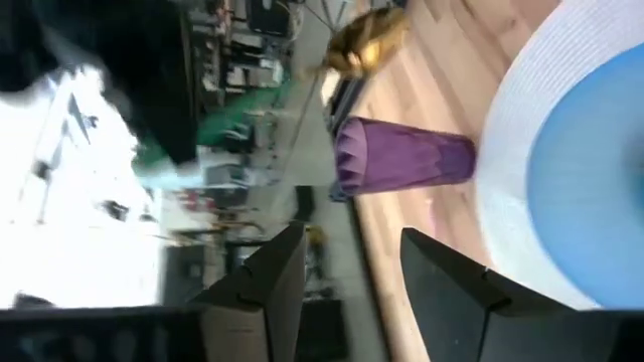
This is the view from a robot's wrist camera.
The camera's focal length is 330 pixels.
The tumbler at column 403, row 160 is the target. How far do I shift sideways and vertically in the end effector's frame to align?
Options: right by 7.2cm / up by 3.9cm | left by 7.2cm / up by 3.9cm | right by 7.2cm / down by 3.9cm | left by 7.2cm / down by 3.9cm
right by 7.2cm / down by 3.9cm
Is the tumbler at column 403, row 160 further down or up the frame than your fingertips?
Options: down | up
up
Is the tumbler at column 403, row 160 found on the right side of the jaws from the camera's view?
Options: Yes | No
Yes
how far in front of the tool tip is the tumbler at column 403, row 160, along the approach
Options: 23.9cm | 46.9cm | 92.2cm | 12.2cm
23.9cm
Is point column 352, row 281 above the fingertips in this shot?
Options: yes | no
no
